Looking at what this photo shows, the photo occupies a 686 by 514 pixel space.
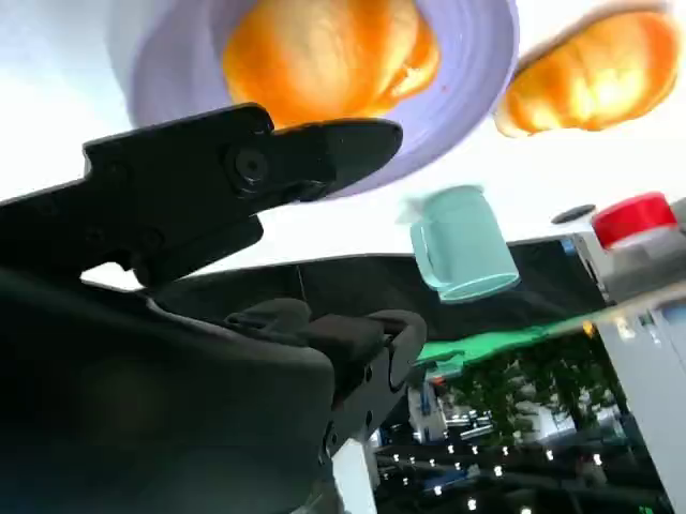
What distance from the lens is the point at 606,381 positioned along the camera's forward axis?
3733 millimetres

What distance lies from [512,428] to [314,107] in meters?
4.703

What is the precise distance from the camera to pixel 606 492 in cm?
418.0

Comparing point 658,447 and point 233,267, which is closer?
point 233,267

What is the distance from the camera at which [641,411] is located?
90.60 inches

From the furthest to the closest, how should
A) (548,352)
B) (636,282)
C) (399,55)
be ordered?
(548,352) → (636,282) → (399,55)

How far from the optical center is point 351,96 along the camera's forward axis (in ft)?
0.591

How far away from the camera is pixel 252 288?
2.628ft

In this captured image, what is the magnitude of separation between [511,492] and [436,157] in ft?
17.626

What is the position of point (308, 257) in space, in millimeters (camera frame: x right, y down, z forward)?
(-42, -4, 496)

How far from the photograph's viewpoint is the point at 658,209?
0.563 metres

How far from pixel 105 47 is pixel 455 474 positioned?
17.655 feet

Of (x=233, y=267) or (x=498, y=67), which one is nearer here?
(x=498, y=67)

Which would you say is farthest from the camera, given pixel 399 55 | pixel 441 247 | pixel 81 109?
pixel 441 247

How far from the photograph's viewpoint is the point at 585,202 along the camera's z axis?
0.541 metres

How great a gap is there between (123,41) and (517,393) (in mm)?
4555

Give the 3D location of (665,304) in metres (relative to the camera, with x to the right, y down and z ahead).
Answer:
(1.608, 0.219, 2.078)

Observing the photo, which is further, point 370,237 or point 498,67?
point 370,237

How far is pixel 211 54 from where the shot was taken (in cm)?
19.7

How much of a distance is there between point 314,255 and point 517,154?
240 mm

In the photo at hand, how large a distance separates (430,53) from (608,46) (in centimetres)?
11.7

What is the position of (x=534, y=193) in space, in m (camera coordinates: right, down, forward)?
(0.213, -0.076, 0.468)

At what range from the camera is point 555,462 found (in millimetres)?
4387
